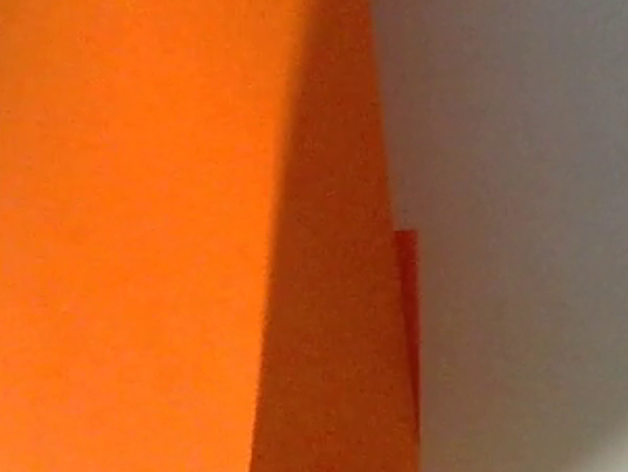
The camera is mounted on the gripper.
Input: What distance separates the spot at pixel column 288, row 21 from the camera? In millimeters, please.
Output: 105 mm
Input: Checking: how far is the spot at pixel column 285, row 80 from the spot at pixel column 134, row 317? In millimeters, please.
Output: 40 mm
Input: Is the spot at pixel column 134, row 317 further away from the camera than the spot at pixel column 373, row 290?
Output: yes
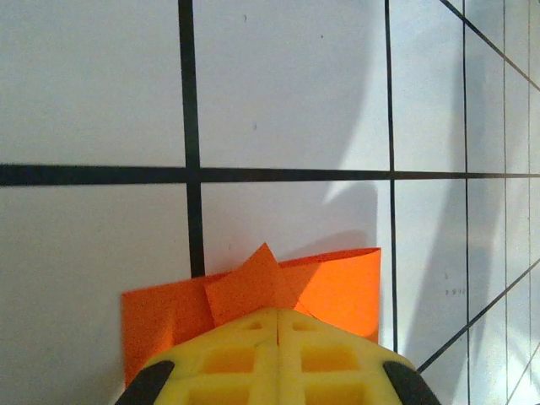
Input: What distance separates the spot at pixel column 490, row 381 from the camera? In millimeters, please.
Output: 257 mm
Input: Checking: how far is the spot at pixel column 490, row 381 from the spot at pixel column 473, row 68? In millimeters, please.
Output: 235 mm
Input: Is the spot at pixel column 397, row 268 further away from the camera than the spot at pixel column 428, row 347?
Output: no
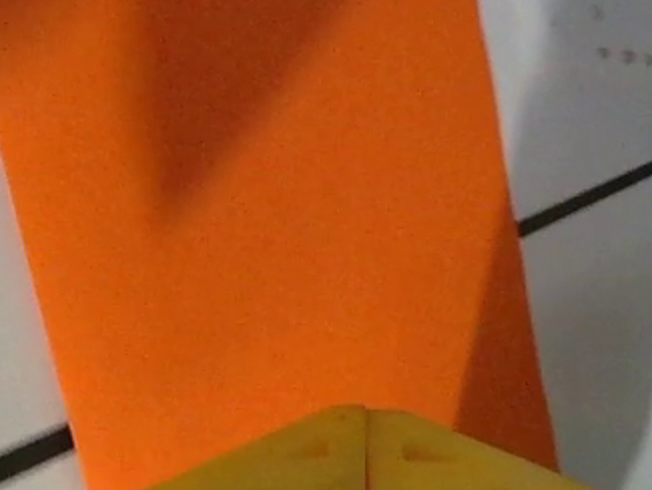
Input: What distance separates the spot at pixel column 418, row 103 from the camera? In millimeters, please.
Output: 142 mm
Input: Checking: how far is the spot at pixel column 514, row 175 from the spot at pixel column 626, row 81? In millimeters, please.
Output: 52 mm
Input: Is the spot at pixel column 626, row 81 further away from the camera than the spot at pixel column 77, row 5?
Output: yes
